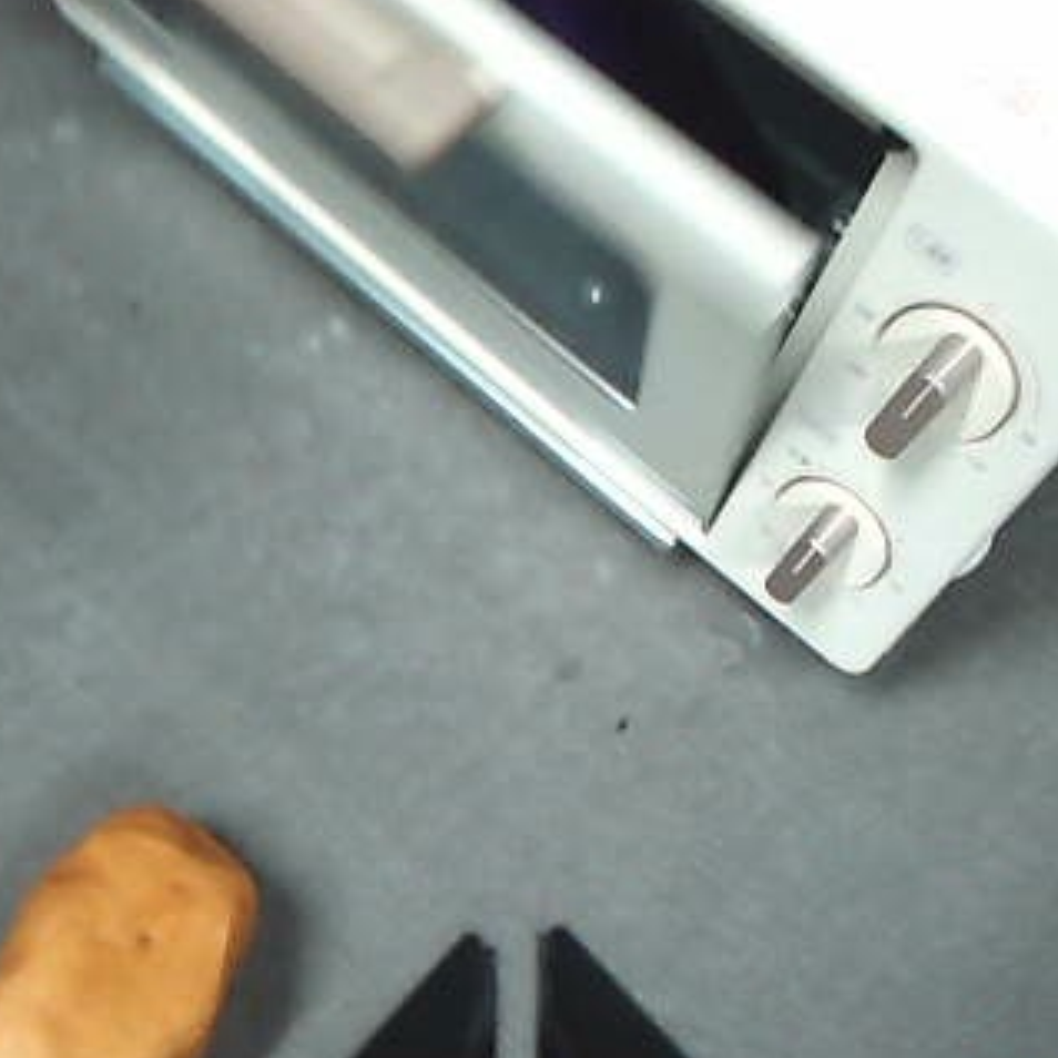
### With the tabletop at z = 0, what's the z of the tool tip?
About 29.6 cm.

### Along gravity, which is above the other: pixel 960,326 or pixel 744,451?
Pixel 960,326.

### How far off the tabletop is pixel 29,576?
About 0.0 cm.

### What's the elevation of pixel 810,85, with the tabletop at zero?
About 19.6 cm.

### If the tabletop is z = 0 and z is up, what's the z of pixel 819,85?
About 19.7 cm.

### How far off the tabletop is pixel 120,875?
About 5.1 cm.

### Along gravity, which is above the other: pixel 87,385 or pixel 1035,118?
Pixel 1035,118.

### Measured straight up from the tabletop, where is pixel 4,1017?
About 5.3 cm.

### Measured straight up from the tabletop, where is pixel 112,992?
About 5.4 cm.

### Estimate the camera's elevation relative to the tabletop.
About 41.7 cm.

